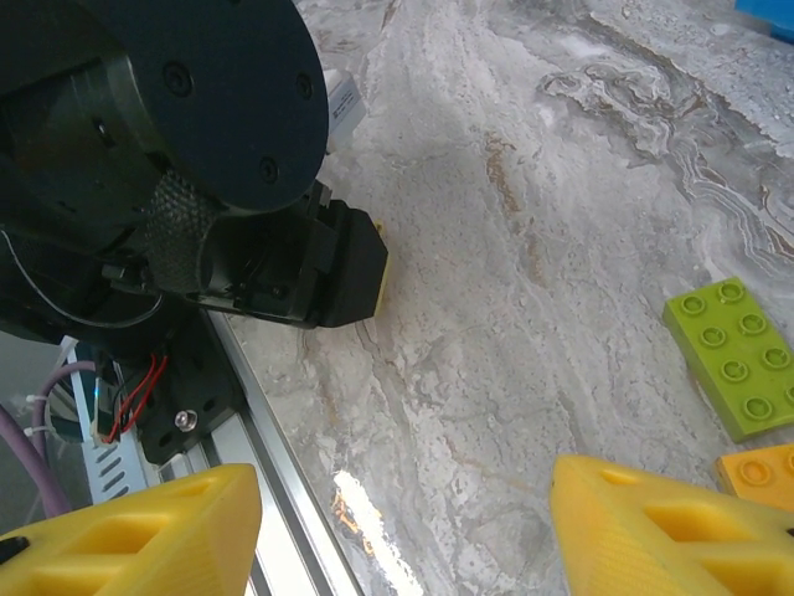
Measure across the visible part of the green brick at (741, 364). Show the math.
Physical span ≈ 6.3 cm
Endpoints: (705, 287), (772, 428)
Apparent span = √((772 - 705)² + (428 - 287)²) = 156 px
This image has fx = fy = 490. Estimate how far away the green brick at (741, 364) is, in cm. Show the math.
Distance = focal length · physical span / apparent span = 490 · 6.3 / 156 = 19.8 cm
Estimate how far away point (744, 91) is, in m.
0.274
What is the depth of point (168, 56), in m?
0.090
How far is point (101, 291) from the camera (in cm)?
27.3
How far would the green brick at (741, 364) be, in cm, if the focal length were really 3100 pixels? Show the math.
Distance = focal length · physical span / apparent span = 3100 · 6.3 / 156 = 125.2 cm
